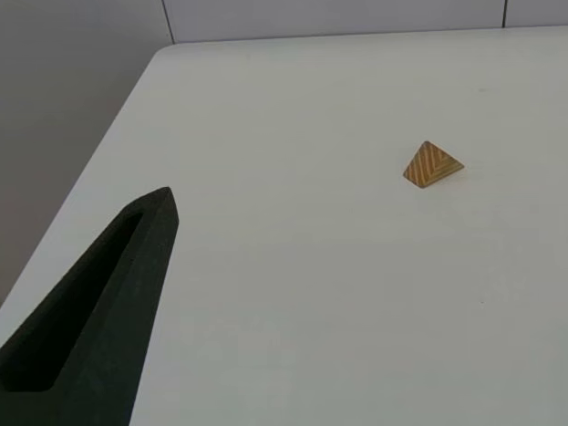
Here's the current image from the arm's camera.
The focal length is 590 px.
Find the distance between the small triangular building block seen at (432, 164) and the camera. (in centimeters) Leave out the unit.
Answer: 46.0
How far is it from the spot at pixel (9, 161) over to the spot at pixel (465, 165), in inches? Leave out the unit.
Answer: 26.6
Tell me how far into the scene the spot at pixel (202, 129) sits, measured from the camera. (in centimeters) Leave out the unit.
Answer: 56.6
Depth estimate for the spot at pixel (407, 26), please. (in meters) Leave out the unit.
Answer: 0.693
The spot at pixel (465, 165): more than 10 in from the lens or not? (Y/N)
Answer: Y
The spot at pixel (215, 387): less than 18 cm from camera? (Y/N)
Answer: N
